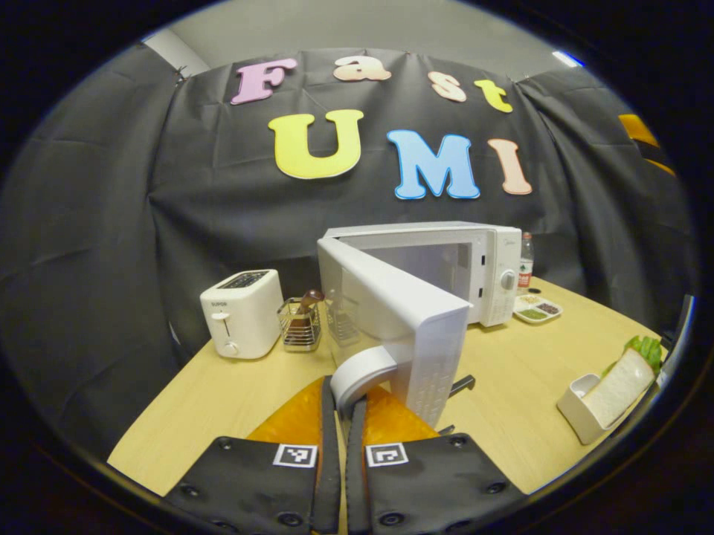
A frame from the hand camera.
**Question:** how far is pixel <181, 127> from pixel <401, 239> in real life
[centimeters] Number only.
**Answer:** 100.9

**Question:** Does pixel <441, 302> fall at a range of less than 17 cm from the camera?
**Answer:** yes

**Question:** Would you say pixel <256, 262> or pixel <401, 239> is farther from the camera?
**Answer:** pixel <256, 262>

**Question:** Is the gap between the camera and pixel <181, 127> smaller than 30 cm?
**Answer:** no

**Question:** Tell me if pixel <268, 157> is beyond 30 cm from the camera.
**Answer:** yes

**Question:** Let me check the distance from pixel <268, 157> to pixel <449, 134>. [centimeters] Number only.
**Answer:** 71.9

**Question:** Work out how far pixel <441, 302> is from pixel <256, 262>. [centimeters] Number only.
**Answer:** 74.3

